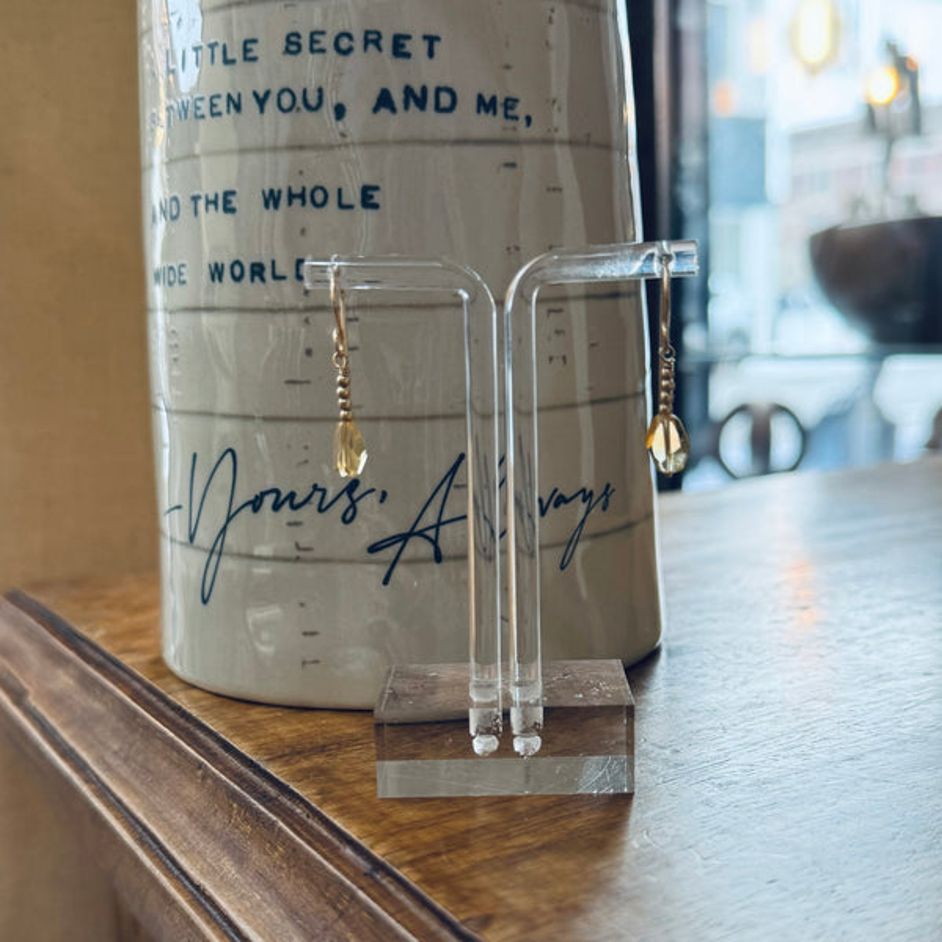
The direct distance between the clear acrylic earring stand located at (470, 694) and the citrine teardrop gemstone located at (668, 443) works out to 0.05 meters.
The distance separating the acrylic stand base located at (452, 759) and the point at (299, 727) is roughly 0.04 meters.
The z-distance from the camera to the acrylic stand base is 0.28 meters.
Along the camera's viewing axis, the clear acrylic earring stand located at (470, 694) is 0.29 meters out.
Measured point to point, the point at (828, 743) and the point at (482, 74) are 0.12 meters apart.
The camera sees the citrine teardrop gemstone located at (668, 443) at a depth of 0.28 meters.
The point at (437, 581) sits 0.31 meters from the camera.
